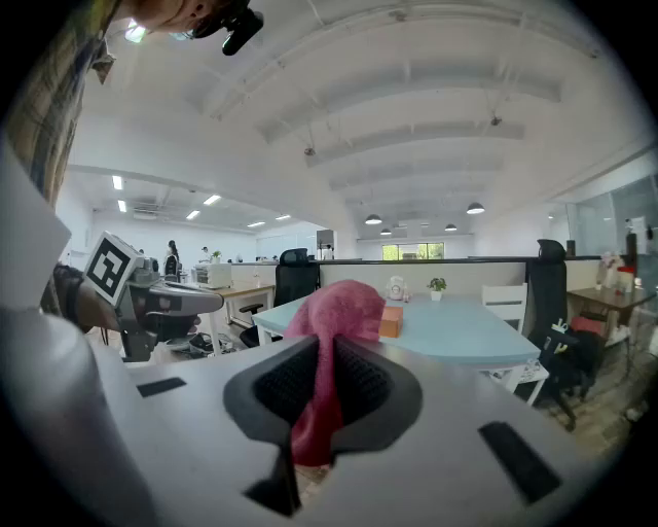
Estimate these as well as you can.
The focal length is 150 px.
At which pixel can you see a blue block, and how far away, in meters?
I'd need a view that shows the blue block, and this one doesn't.
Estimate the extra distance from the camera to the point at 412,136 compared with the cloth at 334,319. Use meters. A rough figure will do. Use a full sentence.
Subtracting the depth of the cloth at 334,319 from that of the point at 412,136 gives 2.5m.
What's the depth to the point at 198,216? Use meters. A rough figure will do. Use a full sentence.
The image puts the point at 198,216 at a depth of 4.6m.
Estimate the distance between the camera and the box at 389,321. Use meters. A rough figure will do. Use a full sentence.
From where the picture was taken, the box at 389,321 is about 0.5m away.
